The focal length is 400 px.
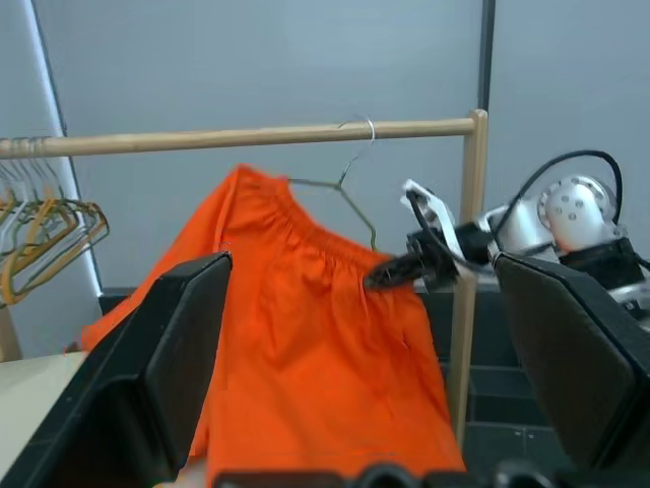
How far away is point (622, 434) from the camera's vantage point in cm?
6.4

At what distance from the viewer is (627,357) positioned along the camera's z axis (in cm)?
6.3

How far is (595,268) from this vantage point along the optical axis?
1.117ft

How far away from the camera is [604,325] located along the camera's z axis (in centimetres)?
6.8

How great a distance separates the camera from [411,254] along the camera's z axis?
408 millimetres

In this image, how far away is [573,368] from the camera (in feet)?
0.246

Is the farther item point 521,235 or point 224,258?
point 521,235

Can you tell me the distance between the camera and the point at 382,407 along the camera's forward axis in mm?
426

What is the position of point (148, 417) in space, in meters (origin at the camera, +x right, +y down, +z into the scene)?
(-0.028, 0.028, 0.063)

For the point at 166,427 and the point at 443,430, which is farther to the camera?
the point at 443,430

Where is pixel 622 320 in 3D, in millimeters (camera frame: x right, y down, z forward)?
(53, 14, 69)

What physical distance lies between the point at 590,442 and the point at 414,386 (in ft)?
1.287

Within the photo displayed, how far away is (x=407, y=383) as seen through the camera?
439mm

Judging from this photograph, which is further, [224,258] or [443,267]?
[443,267]

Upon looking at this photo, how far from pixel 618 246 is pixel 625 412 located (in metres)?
0.343

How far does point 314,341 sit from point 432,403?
0.143 m

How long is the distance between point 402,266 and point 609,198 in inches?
7.72

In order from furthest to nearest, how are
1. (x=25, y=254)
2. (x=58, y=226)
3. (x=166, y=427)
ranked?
1. (x=58, y=226)
2. (x=25, y=254)
3. (x=166, y=427)

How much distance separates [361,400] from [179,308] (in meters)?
0.394

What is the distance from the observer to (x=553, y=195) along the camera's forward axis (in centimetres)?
36.4

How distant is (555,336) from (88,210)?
0.721 metres

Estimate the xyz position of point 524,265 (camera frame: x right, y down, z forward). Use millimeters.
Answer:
(48, 5, 94)

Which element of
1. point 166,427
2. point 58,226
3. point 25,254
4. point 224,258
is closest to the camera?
point 166,427
